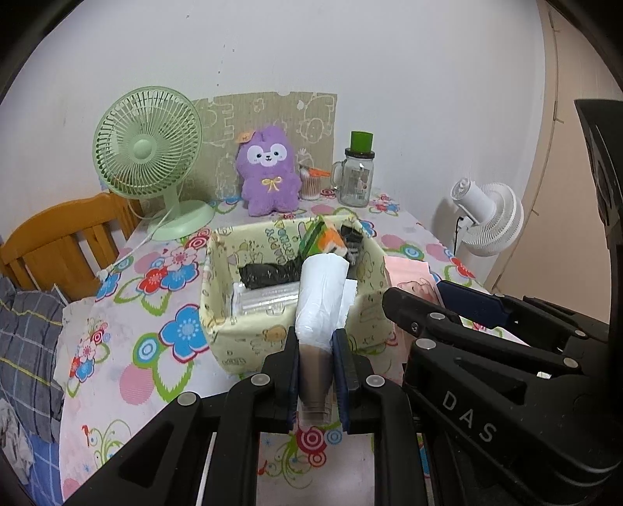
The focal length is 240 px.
In the real scene, the point at (373,277) and the point at (147,338) are separated by thirty-one centimetres, point to point.
Relative to the camera, the point at (219,199) sits at a depth of sixty centimetres.
Going straight from the point at (239,350) to the point at (190,266) covers twenty-five centimetres.
In this photo, of the point at (239,350) and the point at (147,338), the more distant one is the point at (147,338).
